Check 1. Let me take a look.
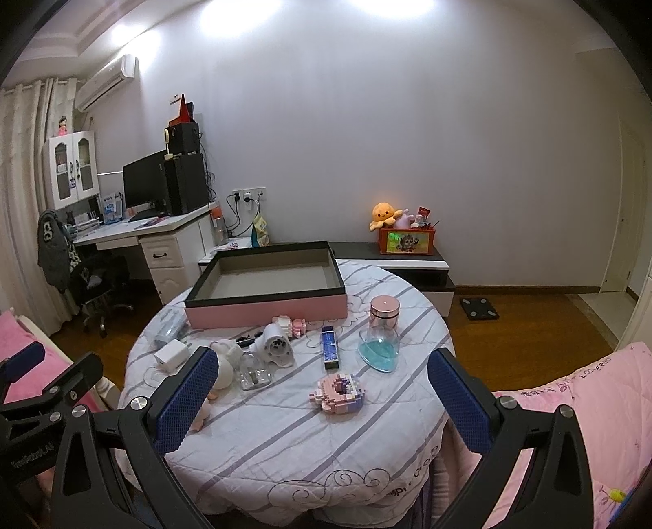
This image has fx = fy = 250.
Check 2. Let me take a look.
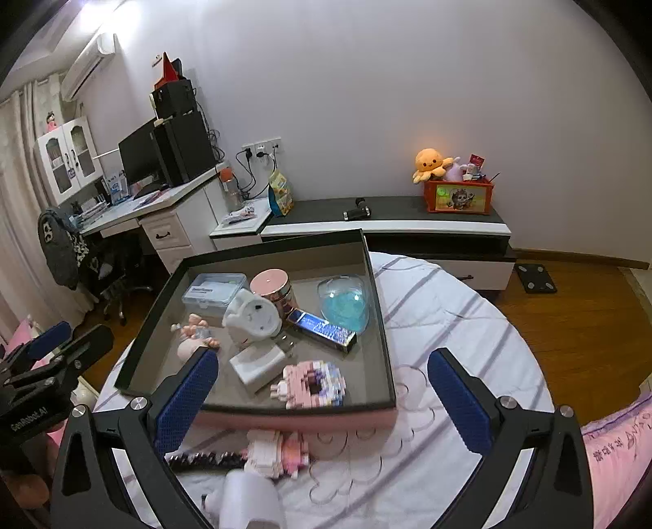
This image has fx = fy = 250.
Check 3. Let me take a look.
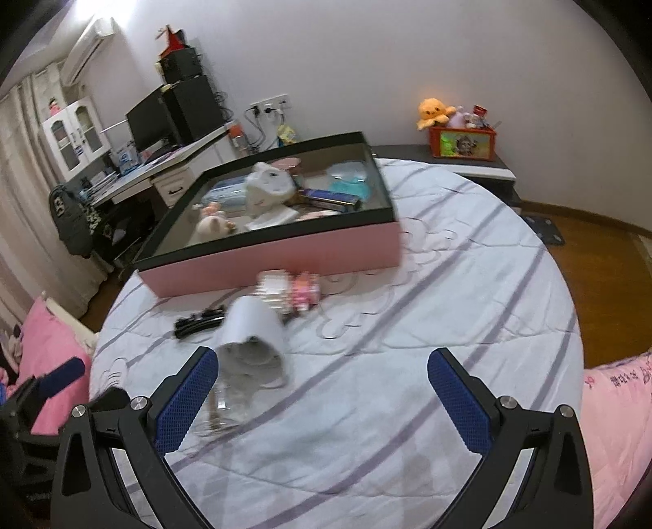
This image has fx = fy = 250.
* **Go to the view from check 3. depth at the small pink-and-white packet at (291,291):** 19.8 cm
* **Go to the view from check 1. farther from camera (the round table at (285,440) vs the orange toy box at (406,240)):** the orange toy box
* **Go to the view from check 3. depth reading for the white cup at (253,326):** 15.0 cm
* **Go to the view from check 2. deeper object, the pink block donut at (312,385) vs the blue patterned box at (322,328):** the blue patterned box
